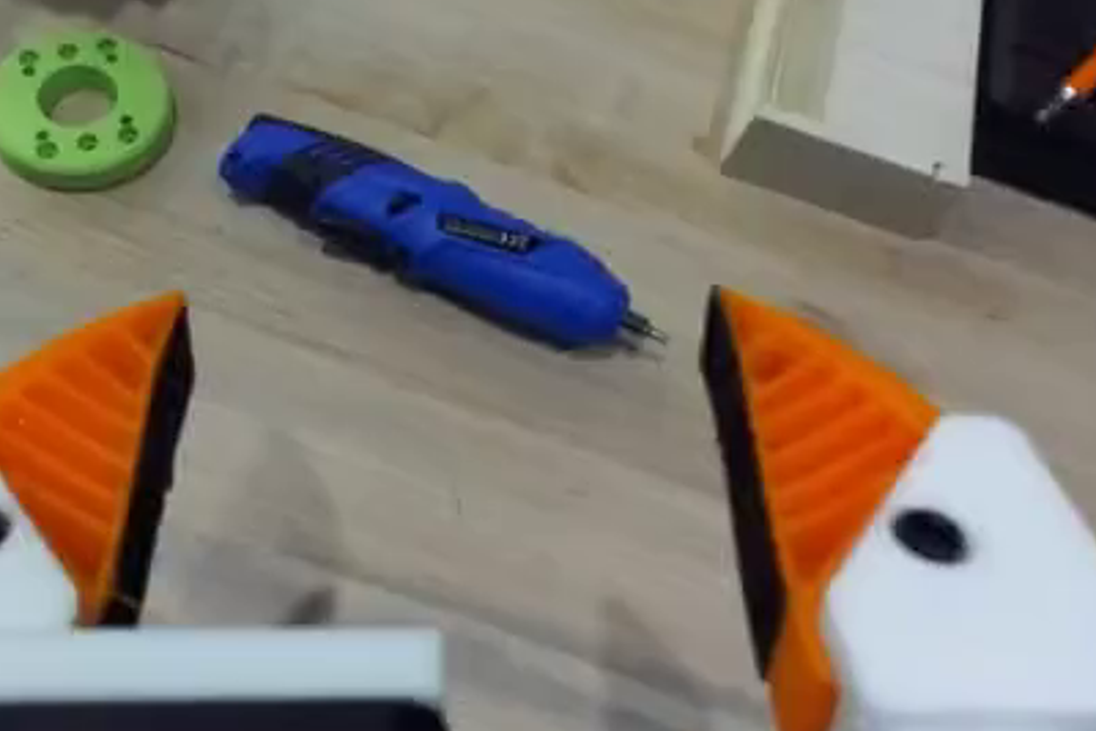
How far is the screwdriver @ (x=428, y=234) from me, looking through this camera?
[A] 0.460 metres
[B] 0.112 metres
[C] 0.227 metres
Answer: A
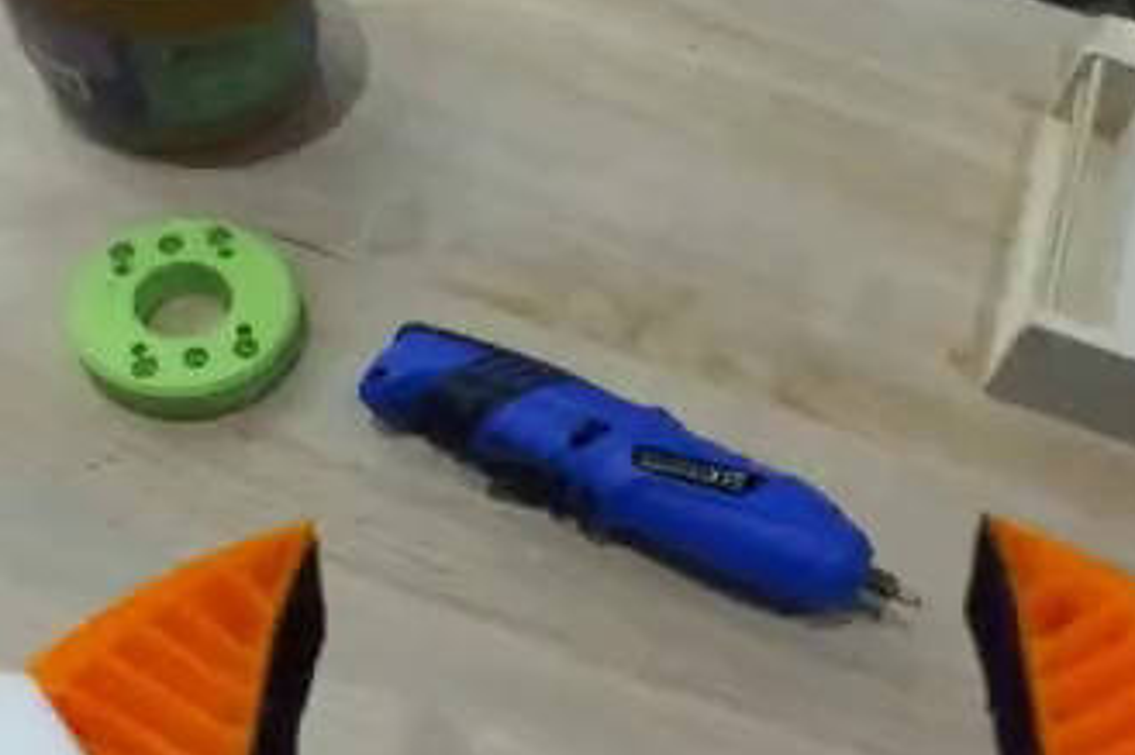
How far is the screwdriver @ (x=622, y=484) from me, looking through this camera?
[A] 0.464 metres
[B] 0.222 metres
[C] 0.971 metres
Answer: A
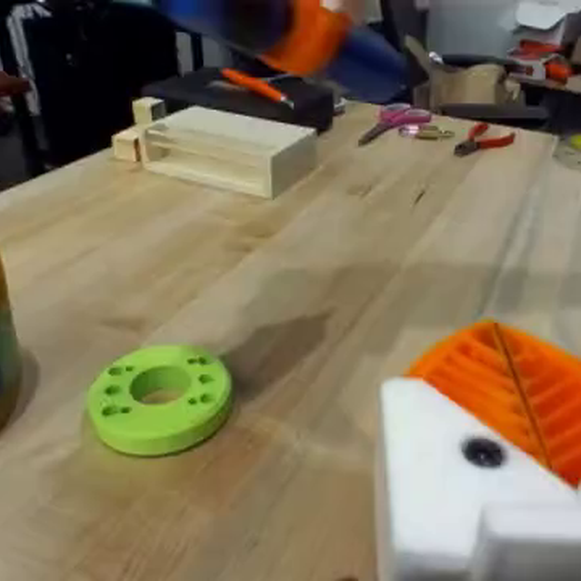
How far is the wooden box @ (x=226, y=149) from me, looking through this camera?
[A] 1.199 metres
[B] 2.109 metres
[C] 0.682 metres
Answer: C
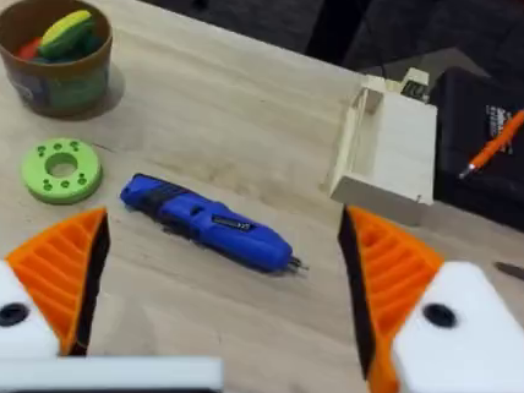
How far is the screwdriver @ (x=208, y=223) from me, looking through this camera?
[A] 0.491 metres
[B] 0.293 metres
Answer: A
